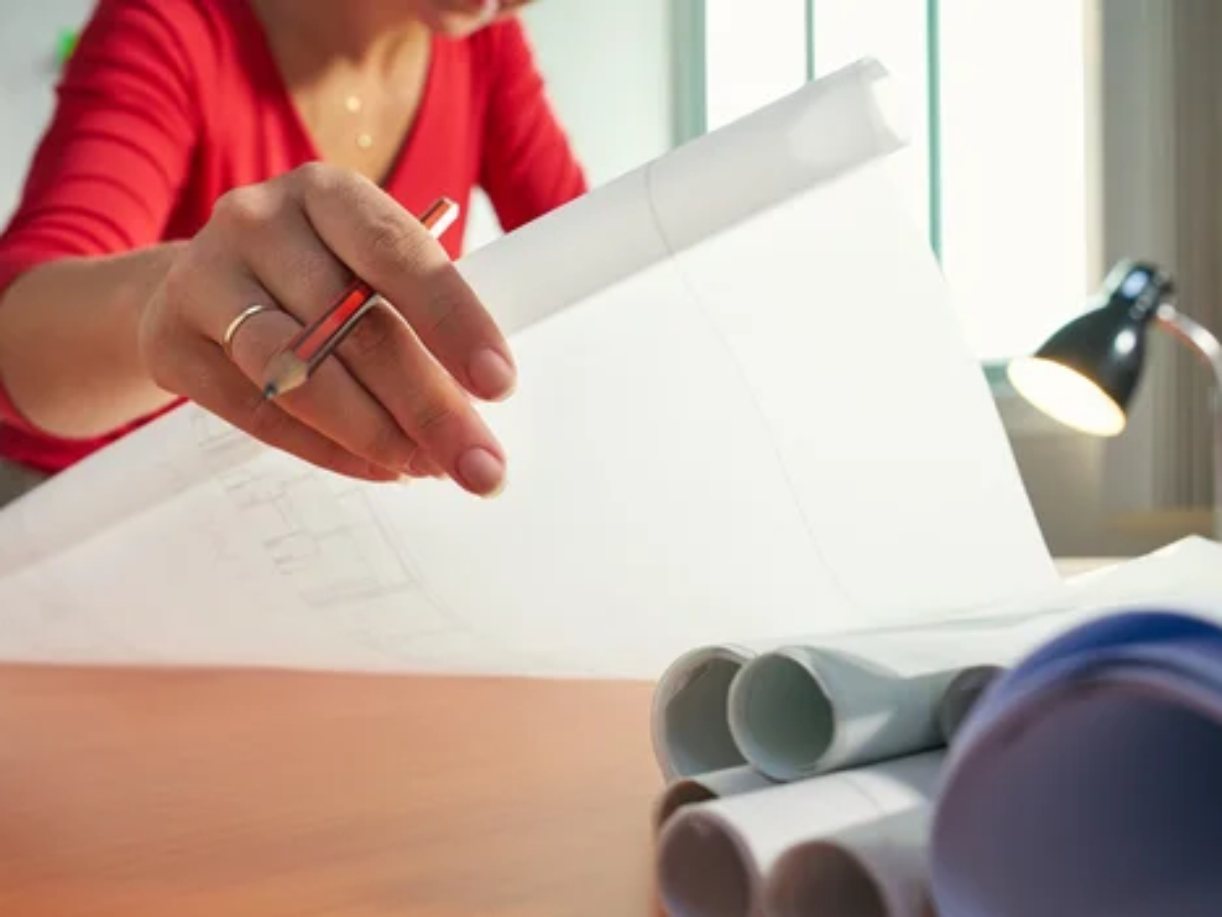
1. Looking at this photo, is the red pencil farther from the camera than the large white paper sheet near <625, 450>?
No.
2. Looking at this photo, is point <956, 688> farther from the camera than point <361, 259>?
No.
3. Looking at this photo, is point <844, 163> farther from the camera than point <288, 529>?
No.
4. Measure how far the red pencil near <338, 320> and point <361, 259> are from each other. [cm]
4
